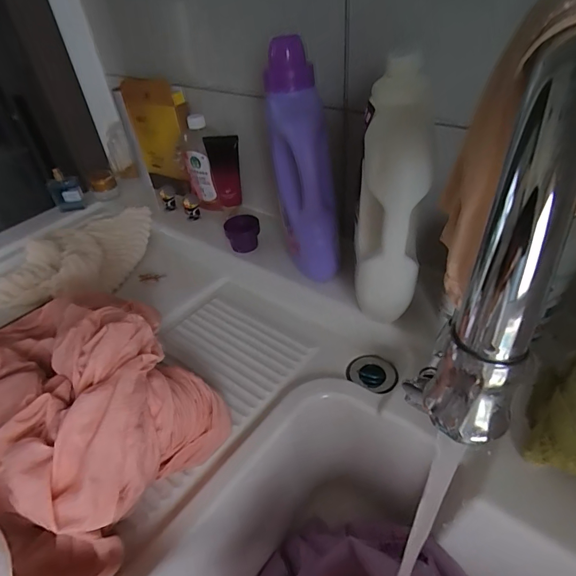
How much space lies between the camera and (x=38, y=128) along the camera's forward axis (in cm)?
84.7

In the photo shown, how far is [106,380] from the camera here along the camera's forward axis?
0.343 metres

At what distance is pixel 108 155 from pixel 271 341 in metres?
0.612

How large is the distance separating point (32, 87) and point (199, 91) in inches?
14.49

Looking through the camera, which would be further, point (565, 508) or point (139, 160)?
point (139, 160)

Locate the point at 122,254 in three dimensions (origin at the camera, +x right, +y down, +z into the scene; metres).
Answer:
(-0.296, -0.060, 0.722)

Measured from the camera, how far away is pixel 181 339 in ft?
1.899

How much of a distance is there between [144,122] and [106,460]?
64.3cm

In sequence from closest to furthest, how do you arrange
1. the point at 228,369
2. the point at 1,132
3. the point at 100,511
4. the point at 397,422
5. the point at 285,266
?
the point at 100,511, the point at 397,422, the point at 228,369, the point at 285,266, the point at 1,132

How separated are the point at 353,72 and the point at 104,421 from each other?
0.480 m

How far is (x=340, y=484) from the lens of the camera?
0.567 metres

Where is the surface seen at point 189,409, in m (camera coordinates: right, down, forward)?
(-0.102, 0.127, 0.421)

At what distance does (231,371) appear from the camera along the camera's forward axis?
531 mm

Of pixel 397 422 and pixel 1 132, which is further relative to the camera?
pixel 1 132

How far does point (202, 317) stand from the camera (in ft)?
2.035

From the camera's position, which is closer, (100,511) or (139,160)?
(100,511)

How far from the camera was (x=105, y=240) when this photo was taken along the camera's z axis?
73.6 cm

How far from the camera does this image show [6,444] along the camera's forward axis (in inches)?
12.49

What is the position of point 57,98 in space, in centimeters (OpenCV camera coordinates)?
(-47.2, -38.8, 82.7)

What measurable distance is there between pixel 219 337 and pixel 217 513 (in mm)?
240

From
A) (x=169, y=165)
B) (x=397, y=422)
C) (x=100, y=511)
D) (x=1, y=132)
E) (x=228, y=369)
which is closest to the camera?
(x=100, y=511)

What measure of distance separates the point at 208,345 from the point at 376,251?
271mm

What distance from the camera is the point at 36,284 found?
0.657m
